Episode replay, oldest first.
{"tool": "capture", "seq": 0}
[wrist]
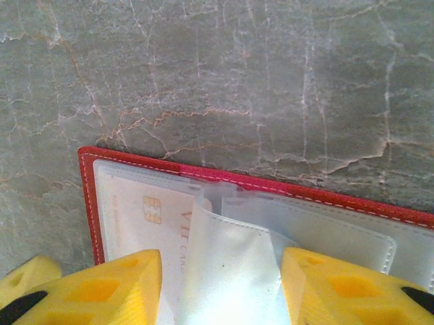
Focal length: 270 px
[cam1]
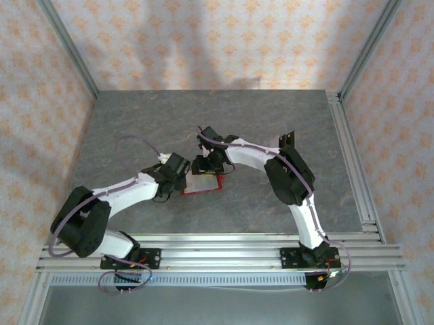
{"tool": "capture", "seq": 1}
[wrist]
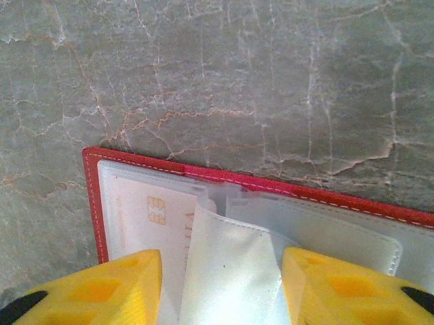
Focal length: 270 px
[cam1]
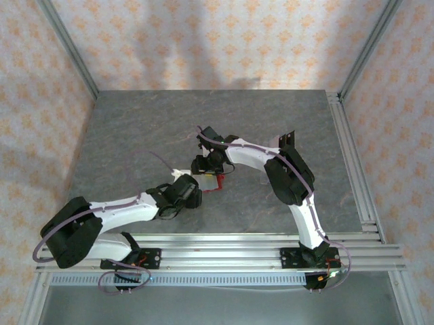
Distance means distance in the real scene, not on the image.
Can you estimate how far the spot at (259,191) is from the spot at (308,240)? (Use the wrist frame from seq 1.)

Somewhere around 2.3cm.

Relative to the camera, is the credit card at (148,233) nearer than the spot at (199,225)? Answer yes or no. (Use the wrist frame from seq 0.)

No

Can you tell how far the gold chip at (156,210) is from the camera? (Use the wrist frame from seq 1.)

I'd estimate 11.7cm.

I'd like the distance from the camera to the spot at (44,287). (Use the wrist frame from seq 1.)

6.7cm from the camera.

